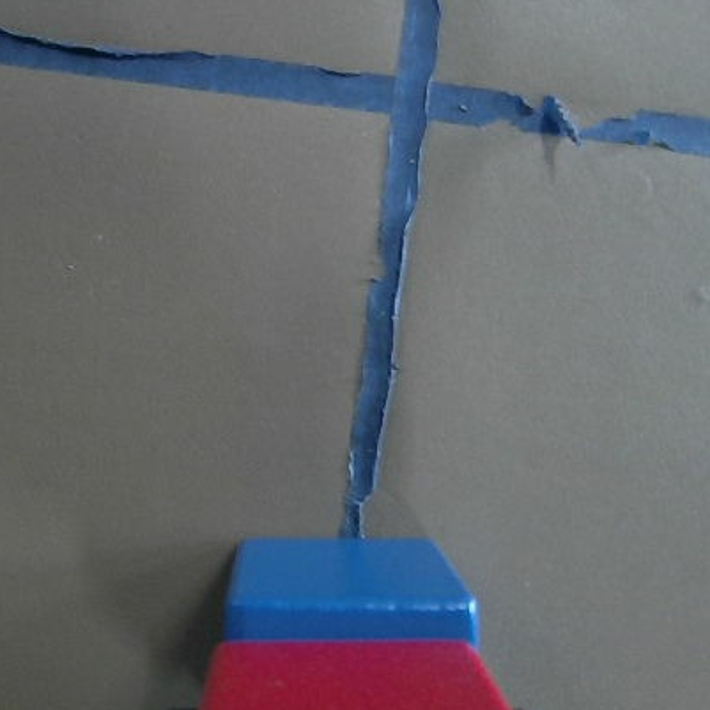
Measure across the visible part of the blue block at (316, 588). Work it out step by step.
Real size ≈ 4.9 cm
Opposite edges: (231, 587), (470, 592)
Size in pixels = sqrt((470 - 231)^2 + (592 - 587)^2) = 239 px
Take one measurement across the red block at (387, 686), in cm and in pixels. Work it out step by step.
Real size ≈ 4.9 cm
Opposite edges: (208, 686), (496, 686)
Size in pixels = 496 - 208 = 288 px
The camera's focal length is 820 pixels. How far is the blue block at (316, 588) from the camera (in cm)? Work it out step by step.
Distance = focal length * real size / size in pixels = 820 * 4.9 / 239 = 16.8 cm
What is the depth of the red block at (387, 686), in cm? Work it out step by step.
Distance = focal length * real size / size in pixels = 820 * 4.9 / 288 = 14.0 cm
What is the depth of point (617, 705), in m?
0.21
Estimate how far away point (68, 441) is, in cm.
21.0
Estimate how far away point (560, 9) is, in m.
0.21
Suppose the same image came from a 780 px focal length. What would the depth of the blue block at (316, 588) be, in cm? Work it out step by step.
Distance = focal length * real size / size in pixels = 780 * 4.9 / 239 = 16.0 cm
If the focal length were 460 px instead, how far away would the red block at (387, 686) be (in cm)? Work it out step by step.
Distance = focal length * real size / size in pixels = 460 * 4.9 / 288 = 7.8 cm
